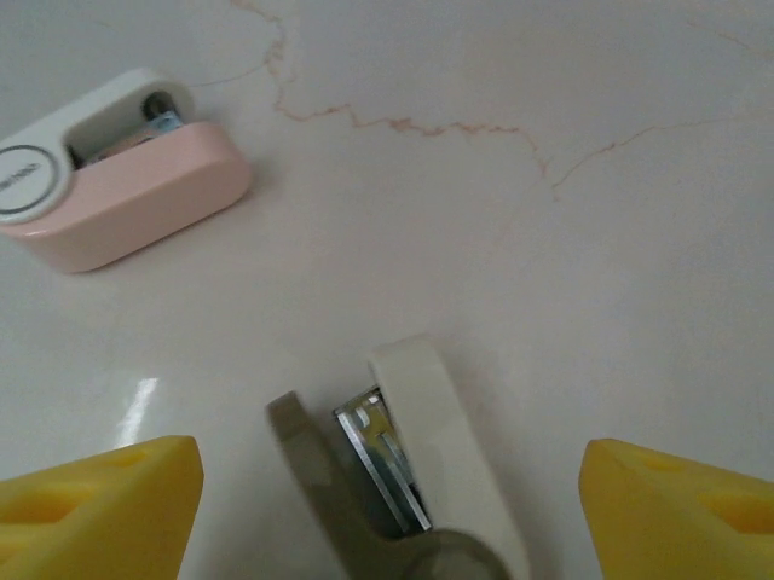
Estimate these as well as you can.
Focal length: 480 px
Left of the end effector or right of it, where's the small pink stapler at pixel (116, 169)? Left, no doubt.
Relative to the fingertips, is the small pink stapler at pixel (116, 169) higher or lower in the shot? The small pink stapler at pixel (116, 169) is higher in the shot.
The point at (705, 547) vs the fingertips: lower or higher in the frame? In the frame, the point at (705, 547) appears lower than the fingertips.
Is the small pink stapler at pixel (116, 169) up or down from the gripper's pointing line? It's up in the gripper's frame.
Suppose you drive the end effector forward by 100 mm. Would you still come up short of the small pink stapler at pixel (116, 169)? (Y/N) N
